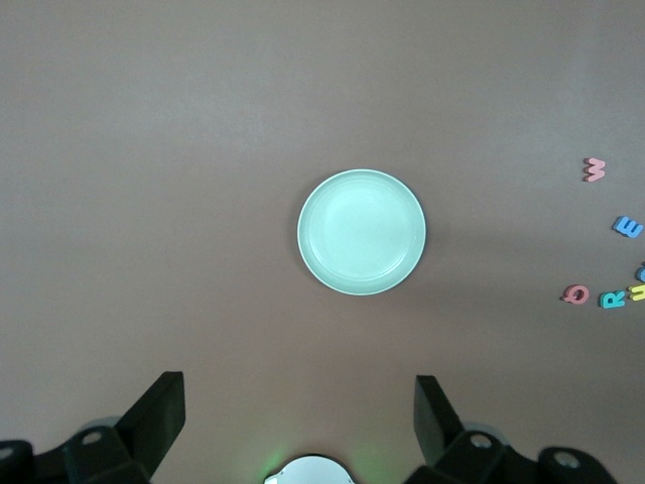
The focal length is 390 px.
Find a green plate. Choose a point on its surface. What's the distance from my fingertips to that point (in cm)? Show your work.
Where the fingertips would meet: at (301, 394), depth ≈ 16.4 cm
Green plate: at (361, 224), depth ≈ 63.0 cm
Ahead = object depth - fingertip depth = 63.0 - 16.4 = 46.6 cm
Right of the fingertips ≈ 6.8 cm
Down from the fingertips ≈ -9.8 cm
Distance = sqrt(ahead^2 + right^2 + down^2) = sqrt(46.6^2 + 6.8^2 + (-9.8)^2) = 48.1 cm
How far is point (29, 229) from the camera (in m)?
0.653
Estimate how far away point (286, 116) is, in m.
0.604
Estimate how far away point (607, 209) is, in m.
0.615
